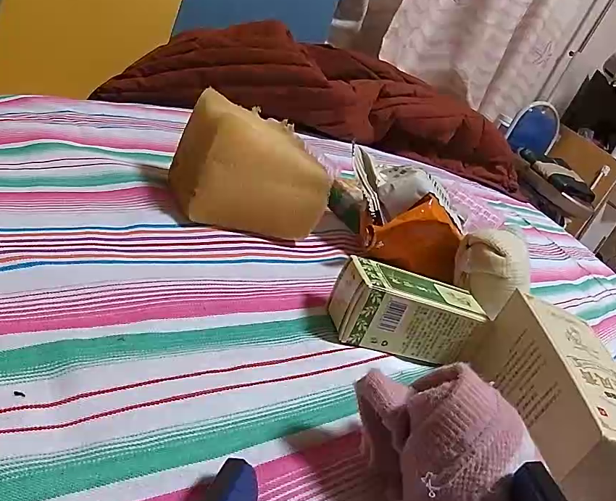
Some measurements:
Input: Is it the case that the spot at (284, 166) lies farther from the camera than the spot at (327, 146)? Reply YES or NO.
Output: NO.
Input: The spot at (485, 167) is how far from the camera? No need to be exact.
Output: 715 mm.
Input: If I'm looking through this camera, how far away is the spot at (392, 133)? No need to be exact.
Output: 585 mm.
